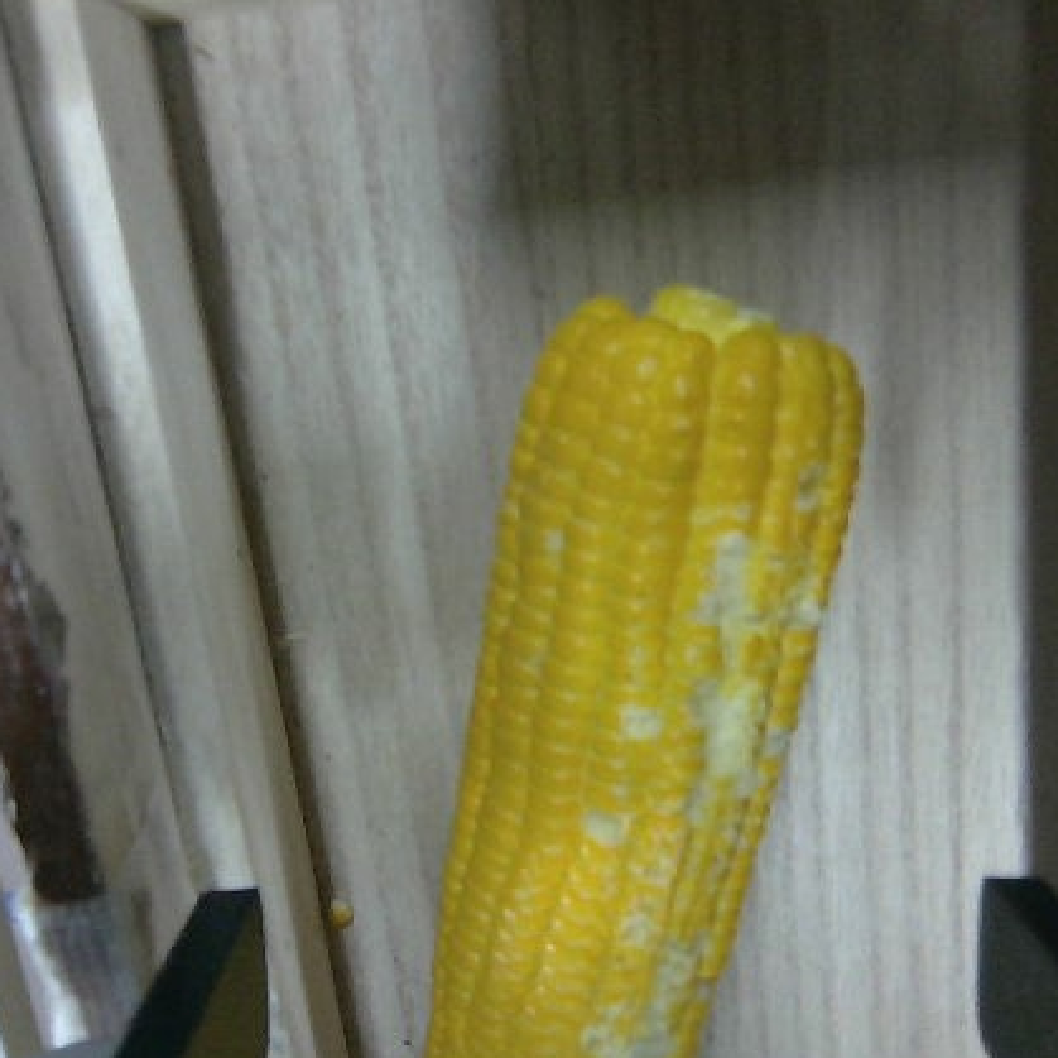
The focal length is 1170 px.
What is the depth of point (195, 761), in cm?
16.6
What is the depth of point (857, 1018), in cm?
22.6
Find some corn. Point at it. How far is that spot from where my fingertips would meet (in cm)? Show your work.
Where the fingertips would meet: at (612, 909), depth ≈ 16.0 cm
Corn: at (685, 440), depth ≈ 15.4 cm
Ahead = object depth - fingertip depth = 15.4 - 16.0 = -0.6 cm
Right of the fingertips ≈ 0.9 cm
Down from the fingertips ≈ -6.4 cm
Total distance = √(ahead² + right² + down²) = √((-0.6)² + 0.9² + (-6.4)²) = 6.5 cm
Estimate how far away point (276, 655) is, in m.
0.203
